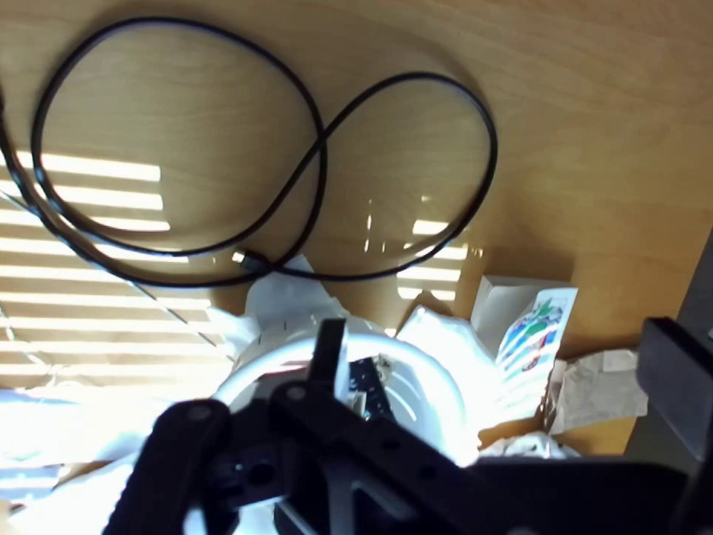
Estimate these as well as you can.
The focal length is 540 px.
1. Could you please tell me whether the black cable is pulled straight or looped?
The black cable is lying in loose loops.
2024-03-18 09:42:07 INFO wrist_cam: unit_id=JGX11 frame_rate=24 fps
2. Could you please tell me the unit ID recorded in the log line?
The unit ID recorded in the log line is JGX11.
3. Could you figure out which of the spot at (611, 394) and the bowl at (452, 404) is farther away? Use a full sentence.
Comparing the spot at (611, 394) with the bowl at (452, 404), the object at greater depth is the spot at (611, 394).
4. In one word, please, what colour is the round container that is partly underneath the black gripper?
White
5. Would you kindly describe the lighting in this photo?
Bright, harsh sunlight with striped glare
